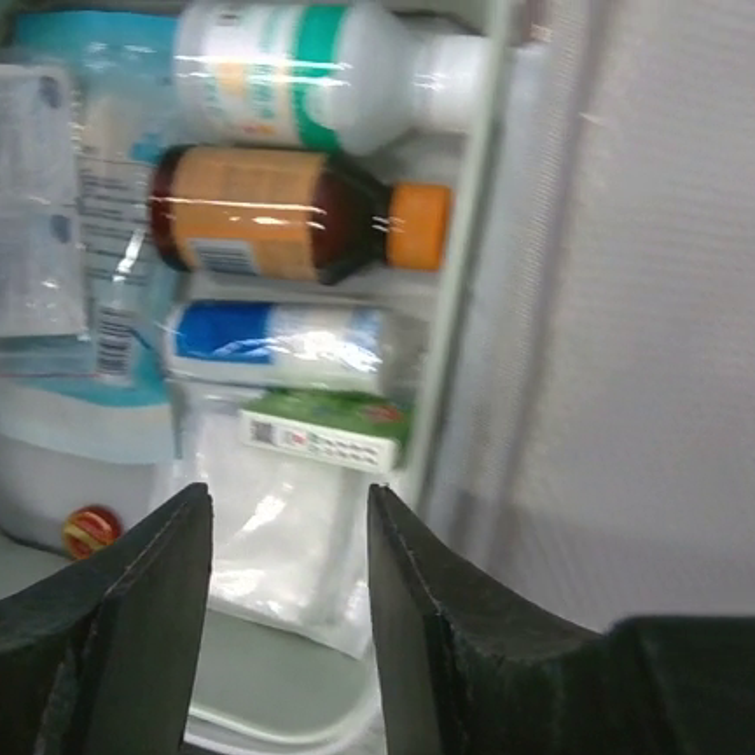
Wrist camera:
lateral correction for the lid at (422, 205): right
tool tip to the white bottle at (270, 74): 14.2 centimetres
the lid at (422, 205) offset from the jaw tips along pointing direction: 11.0 centimetres
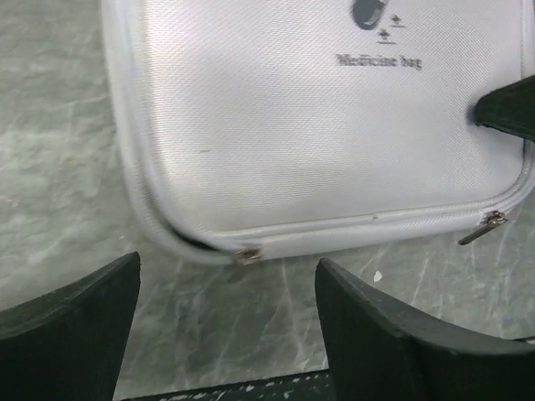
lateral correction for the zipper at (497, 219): right
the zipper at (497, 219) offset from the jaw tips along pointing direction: 6.9 centimetres
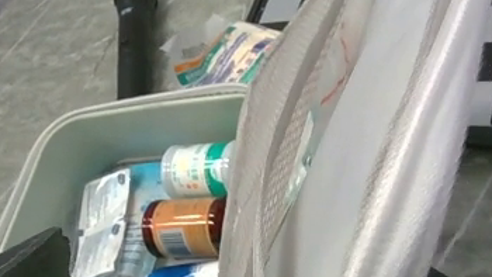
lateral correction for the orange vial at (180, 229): left
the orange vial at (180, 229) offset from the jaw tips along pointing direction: 14.1 centimetres
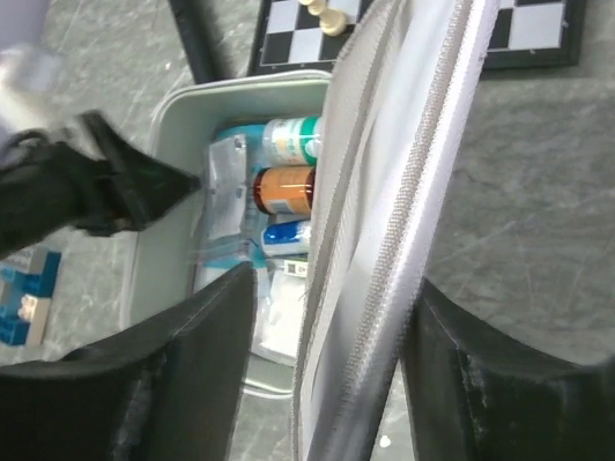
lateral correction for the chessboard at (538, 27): right
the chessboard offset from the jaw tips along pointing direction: 25.6 centimetres
